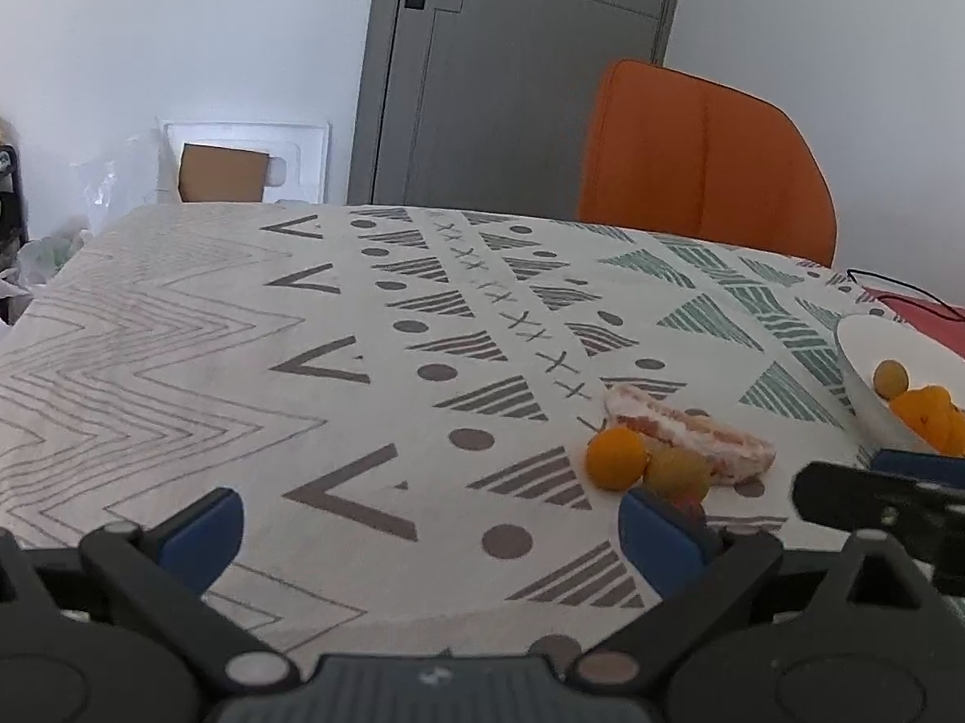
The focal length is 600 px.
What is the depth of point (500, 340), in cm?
31.2
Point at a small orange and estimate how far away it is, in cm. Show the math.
Position in the image: (616, 455)
Edges: (608, 489), (624, 426)
Apparent size = √((624 − 608)² + (489 − 426)²) = 65 px
Real size ≈ 2.6 cm
Depth = focal length × real size / apparent size = 600 × 2.6 / 65 = 24.0 cm
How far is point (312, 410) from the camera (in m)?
0.242
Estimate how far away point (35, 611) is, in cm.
6.0
